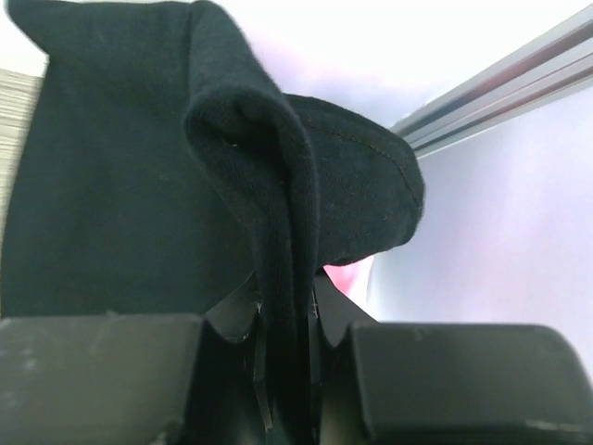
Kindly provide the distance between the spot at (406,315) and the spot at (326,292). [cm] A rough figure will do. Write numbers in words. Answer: Twenty-six centimetres.
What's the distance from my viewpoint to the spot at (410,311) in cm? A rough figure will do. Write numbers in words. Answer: Thirty-three centimetres.
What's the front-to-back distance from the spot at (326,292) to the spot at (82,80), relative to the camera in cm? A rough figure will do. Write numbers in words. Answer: Eleven centimetres.
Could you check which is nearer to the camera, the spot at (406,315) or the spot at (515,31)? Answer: The spot at (515,31).
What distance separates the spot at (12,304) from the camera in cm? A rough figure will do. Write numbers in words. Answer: Twenty-three centimetres.
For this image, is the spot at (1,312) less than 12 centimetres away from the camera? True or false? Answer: False.
